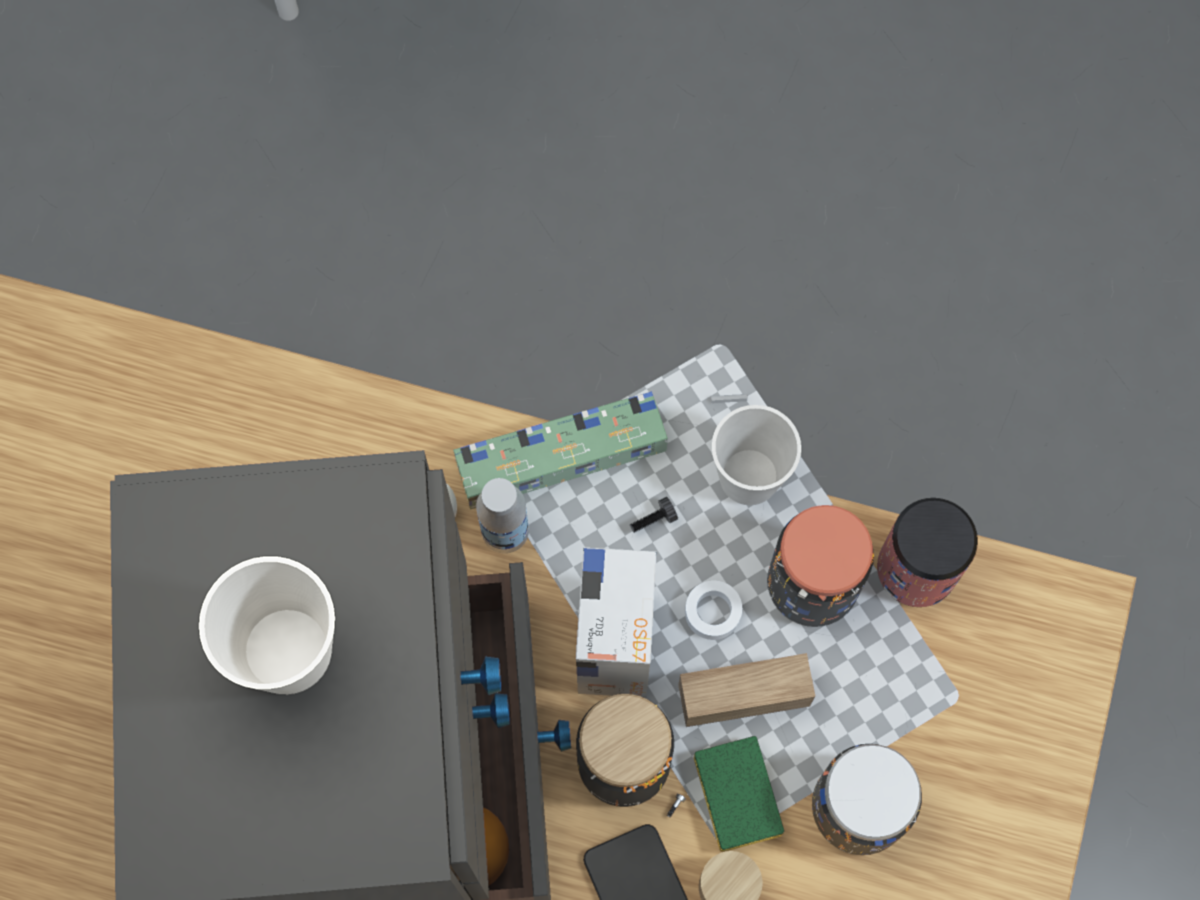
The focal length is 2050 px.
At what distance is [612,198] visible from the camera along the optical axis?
9.025ft

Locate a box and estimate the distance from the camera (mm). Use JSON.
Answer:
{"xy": [565, 447], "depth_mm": 1859}

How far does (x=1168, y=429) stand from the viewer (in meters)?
2.65

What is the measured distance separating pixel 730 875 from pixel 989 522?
99.3cm

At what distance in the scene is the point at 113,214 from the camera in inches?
108.05

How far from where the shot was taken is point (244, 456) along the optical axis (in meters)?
1.90

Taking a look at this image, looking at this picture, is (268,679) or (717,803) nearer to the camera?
(268,679)

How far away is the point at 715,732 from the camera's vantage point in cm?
182.2

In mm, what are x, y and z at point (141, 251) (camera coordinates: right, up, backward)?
(-611, 264, -2728)

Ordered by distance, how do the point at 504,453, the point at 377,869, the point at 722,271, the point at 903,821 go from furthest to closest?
1. the point at 722,271
2. the point at 504,453
3. the point at 903,821
4. the point at 377,869

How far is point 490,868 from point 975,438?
115.2 cm

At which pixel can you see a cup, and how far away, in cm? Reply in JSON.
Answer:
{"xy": [269, 625], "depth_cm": 140.7}

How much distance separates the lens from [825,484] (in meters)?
2.63

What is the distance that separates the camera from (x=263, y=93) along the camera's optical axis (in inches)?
110.16

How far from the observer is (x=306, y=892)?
1357 millimetres

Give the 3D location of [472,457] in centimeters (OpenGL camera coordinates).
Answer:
(-11.6, -0.7, -185.6)

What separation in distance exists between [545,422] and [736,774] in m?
0.36

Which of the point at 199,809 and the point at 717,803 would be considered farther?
the point at 717,803

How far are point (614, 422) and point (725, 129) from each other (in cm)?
101.5
